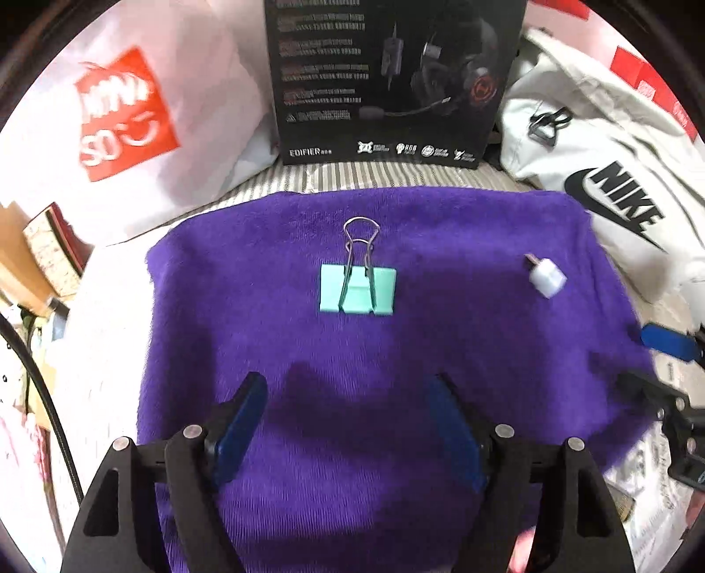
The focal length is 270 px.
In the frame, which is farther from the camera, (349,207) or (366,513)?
(349,207)

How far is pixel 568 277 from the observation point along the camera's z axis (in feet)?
0.571

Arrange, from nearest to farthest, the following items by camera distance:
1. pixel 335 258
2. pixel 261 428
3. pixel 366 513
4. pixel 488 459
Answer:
pixel 488 459
pixel 366 513
pixel 261 428
pixel 335 258

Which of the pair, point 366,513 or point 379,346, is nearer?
point 366,513

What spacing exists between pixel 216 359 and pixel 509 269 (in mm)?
209

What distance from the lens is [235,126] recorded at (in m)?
0.167

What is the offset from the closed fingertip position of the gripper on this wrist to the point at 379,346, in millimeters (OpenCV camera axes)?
(17, -12, 18)

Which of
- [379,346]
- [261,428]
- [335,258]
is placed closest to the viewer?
[261,428]

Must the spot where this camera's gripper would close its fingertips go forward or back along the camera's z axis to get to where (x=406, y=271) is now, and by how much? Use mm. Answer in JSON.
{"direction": "forward", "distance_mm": 42}

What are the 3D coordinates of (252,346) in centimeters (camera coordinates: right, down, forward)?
(-5.5, 2.3, 14.7)

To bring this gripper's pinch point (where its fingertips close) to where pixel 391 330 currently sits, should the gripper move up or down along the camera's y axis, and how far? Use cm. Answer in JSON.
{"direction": "up", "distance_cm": 2.1}

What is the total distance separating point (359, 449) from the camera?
4.82 inches

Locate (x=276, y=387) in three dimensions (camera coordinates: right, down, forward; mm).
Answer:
(-38, 43, 137)

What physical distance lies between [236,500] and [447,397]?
0.117 metres

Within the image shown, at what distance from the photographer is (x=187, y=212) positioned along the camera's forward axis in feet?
0.683

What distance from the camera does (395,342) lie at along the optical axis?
0.492 ft

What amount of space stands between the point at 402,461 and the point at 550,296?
156mm

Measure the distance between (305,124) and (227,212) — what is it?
11.7cm

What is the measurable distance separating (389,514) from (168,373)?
5.25 inches

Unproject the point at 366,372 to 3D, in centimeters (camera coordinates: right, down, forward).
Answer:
(0.9, 3.6, 14.2)

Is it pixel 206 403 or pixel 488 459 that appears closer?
pixel 488 459

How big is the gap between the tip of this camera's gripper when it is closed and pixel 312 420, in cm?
3.0

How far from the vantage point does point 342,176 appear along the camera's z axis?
0.759ft

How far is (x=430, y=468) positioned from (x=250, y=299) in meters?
0.142

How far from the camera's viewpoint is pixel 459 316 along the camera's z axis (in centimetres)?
15.8

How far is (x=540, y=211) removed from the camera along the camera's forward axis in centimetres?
17.9

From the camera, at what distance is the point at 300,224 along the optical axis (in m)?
0.167
